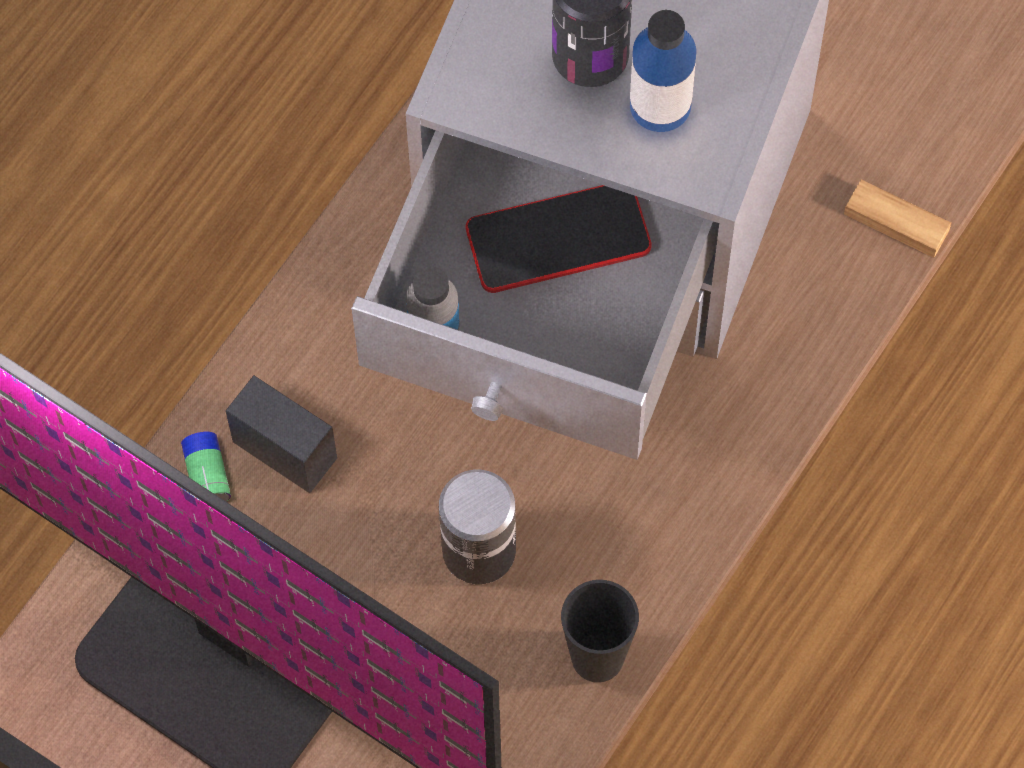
The estimated depth of the battery near (206,463) from the camera is 2.89 metres.
The depth of the spot at (207,717) is 2.82 metres.
Relative to the camera, the bottle near (662,73) sits at a depth of 2.63 metres.
The spot at (993,749) appears at a camera distance of 3.61 metres.
Taking depth into account, the battery near (206,463) and the can near (478,526) are 0.28 metres apart.
When the spot at (184,713) and the spot at (1007,183) are compared by camera distance, the farther is the spot at (1007,183).
